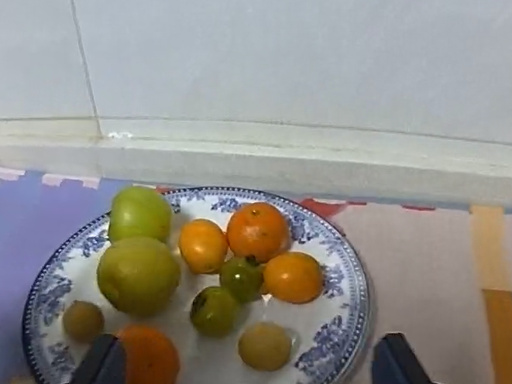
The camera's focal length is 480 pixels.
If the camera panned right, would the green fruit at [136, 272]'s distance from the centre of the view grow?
Yes.

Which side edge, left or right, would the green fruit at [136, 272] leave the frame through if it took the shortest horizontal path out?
Left.

